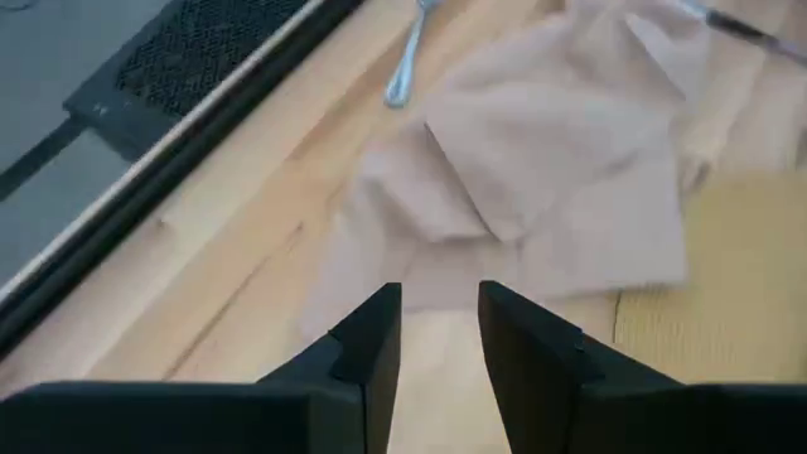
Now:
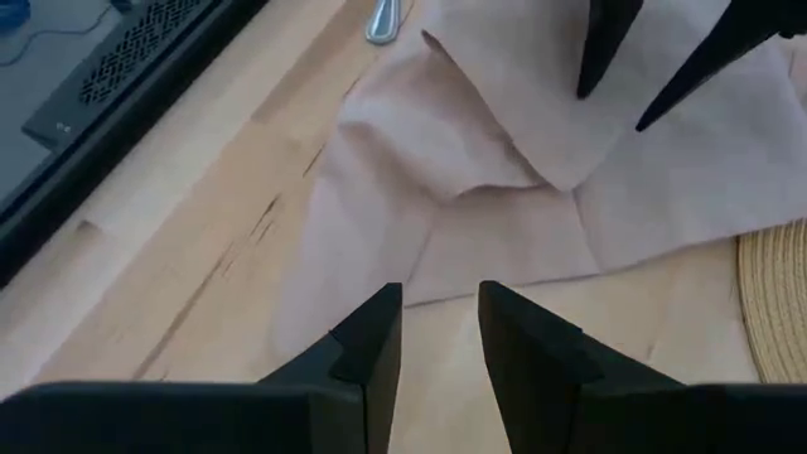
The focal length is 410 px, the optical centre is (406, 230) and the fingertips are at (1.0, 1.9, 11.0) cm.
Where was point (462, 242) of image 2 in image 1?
[433, 273]
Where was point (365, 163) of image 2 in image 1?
[372, 206]
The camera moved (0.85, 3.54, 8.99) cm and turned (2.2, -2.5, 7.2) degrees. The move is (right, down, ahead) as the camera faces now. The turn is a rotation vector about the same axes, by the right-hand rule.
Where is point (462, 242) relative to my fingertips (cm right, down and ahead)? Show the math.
In image 1: (433, 273)
Lens distortion: small
Without the rotation = (433, 273) rotated by (-2.2, 2.5, -7.2) degrees = (457, 284)
Disparity in y = 284 - 242 = 42 px
Pixels from centre = 284 - 230 = 54 px
Depth = (focal length · move down - pixels from centre · move ahead) / disparity = (410 · 3.54 - 54 · 8.99) / 42 = (1451.4 - 485.46) / 42 = 965.94 / 42 = 23.0 cm
Right of the camera = (x - centre x) · depth / focal length = (462 - 406) · 23.0 / 410 = 3.1 cm
Down from the camera = (y - centre y) · depth / focal length = (242 - 230) · 23.0 / 410 = 0.7 cm
From the fingertips = (right, down, depth) - fingertips = (3.1, 0.7, 23.0) - (1.0, 1.9, 11.0) = (2.1, -1.2, 12.0) cm
Is that point where the fingertips would close? no
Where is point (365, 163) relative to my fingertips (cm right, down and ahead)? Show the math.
In image 1: (372, 206)
Lens distortion: small
Without the rotation = (372, 206) rotated by (-2.2, 2.5, -7.2) degrees = (388, 225)
Disparity in y = 225 - 163 = 62 px
Pixels from centre = 225 - 230 = -5 px
Depth = (focal length · move down - pixels from centre · move ahead) / disparity = (410 · 3.54 - (-5) · 8.99) / 62 = (1451.4 - (-44.95)) / 62 = 1496.35 / 62 = 24.1 cm
Right of the camera = (x - centre x) · depth / focal length = (365 - 406) · 24.1 / 410 = -2.4 cm
Down from the camera = (y - centre y) · depth / focal length = (163 - 230) · 24.1 / 410 = -3.9 cm
From the fingertips = (right, down, depth) - fingertips = (-2.4, -3.9, 24.1) - (1.0, 1.9, 11.0) = (-3.4, -5.8, 13.1) cm
Is that point where the fingertips would close? no
